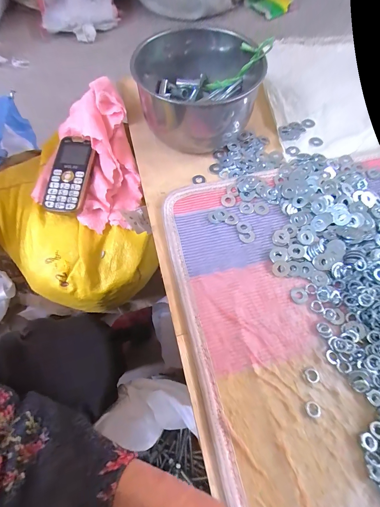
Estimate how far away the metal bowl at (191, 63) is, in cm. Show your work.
Endpoints: (130, 71), (267, 71)
Actual span ≈ 19.9 cm
Span in pixels = 267 − 130 = 137 px
Focal length ≈ 260 px
Depth = focal length × actual span / span in pixels = 260 × 19.9 / 137 = 37.8 cm
